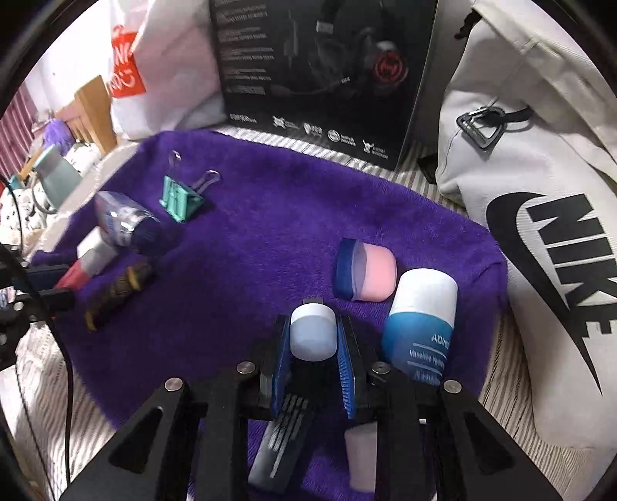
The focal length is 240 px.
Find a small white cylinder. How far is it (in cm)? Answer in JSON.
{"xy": [313, 320], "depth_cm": 10.9}
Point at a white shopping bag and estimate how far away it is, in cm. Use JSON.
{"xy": [172, 100], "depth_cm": 19.2}
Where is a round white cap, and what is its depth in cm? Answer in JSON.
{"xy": [427, 291], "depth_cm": 10.6}
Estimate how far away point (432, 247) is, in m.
0.14
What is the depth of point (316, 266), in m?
0.15
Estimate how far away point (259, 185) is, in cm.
17.8
